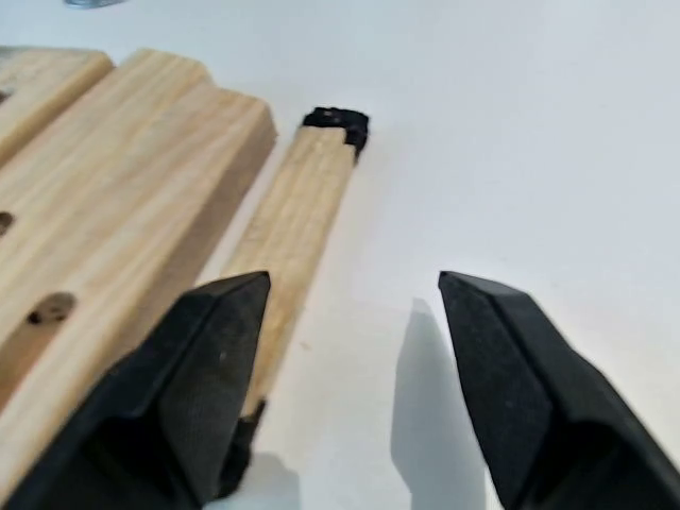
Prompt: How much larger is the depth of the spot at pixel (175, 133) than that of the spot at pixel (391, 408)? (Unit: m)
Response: about 0.033 m

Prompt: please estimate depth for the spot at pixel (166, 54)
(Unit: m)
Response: about 0.148 m

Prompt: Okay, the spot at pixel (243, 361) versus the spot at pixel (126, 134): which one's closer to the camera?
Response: the spot at pixel (243, 361)

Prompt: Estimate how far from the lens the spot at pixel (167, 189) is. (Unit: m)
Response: about 0.107 m

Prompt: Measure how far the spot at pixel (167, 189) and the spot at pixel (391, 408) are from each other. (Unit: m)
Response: about 0.099 m

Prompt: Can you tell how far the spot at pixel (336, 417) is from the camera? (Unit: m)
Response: about 0.088 m

